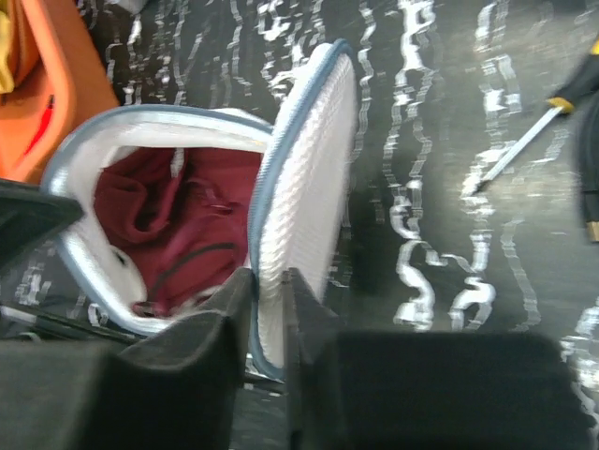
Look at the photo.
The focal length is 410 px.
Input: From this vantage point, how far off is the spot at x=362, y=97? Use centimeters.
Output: 33.6 cm.
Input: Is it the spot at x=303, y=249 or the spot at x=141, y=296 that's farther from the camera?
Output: The spot at x=141, y=296.
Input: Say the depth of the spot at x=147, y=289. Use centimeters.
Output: 27.8 cm.
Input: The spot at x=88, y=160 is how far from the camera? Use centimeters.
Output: 24.5 cm.
